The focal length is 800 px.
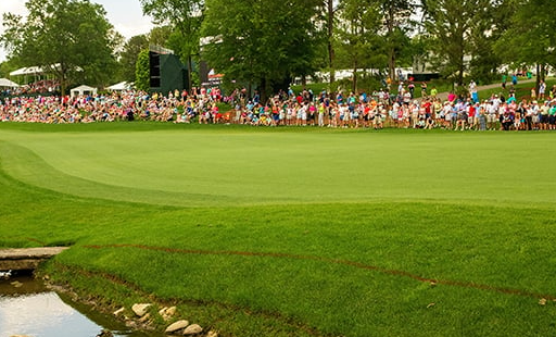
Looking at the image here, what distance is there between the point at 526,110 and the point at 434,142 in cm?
1356

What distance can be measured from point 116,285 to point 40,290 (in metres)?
2.13

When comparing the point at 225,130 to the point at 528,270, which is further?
the point at 225,130

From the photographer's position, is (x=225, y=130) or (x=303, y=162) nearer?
(x=303, y=162)

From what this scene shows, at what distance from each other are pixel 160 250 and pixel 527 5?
204 feet

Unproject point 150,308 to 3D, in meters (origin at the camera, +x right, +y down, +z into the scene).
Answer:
(-2.64, 2.89, 16.50)

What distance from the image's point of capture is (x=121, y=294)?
1766 centimetres

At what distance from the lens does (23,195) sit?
27.7m

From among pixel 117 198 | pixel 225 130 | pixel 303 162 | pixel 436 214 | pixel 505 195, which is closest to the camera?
pixel 436 214

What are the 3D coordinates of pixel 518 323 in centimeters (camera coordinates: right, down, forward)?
(356, 229, 1185)

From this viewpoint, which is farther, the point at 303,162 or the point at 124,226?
the point at 303,162

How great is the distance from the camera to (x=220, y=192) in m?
24.7

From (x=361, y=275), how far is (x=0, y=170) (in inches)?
985

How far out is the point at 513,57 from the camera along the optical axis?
80.4 metres

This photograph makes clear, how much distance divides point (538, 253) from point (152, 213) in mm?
11951

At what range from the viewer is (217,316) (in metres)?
15.4

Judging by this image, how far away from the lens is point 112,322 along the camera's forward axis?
16479 millimetres

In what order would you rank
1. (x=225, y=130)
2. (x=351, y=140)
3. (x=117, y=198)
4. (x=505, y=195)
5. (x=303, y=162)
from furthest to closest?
(x=225, y=130), (x=351, y=140), (x=303, y=162), (x=117, y=198), (x=505, y=195)

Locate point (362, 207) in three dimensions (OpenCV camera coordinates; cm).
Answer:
(194, 89, 1847)

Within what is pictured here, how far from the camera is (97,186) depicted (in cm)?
2834

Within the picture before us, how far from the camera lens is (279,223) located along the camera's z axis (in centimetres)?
1814

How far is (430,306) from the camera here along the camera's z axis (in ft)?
42.6

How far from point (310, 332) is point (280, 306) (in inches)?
43.4
